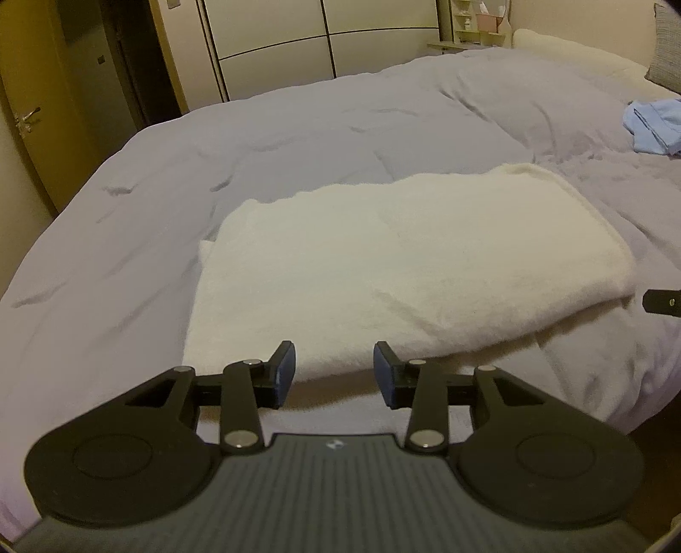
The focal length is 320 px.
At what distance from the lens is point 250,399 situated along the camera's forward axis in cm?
7.8

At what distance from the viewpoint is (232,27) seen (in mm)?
1502

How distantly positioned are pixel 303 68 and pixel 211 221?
1.947 m

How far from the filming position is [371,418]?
19.7 cm

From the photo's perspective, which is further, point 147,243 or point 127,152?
point 127,152

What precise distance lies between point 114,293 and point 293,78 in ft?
6.744

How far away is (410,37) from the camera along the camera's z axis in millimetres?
1800

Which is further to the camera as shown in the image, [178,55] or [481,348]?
[178,55]

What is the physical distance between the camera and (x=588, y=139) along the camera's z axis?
1.515 ft

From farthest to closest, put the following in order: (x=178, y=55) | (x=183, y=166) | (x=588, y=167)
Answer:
(x=178, y=55) > (x=183, y=166) > (x=588, y=167)

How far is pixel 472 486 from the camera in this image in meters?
0.044

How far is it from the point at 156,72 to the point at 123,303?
10.762 feet

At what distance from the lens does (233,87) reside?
179.7cm

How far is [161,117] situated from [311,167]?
315.9 cm

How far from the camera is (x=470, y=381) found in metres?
0.090

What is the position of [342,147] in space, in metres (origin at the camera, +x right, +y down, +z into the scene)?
(0.014, -0.230, 0.538)

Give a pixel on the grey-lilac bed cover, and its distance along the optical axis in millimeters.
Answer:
(298,128), 652 millimeters

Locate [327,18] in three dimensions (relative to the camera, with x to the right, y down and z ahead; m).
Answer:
(-0.053, -1.732, 1.613)
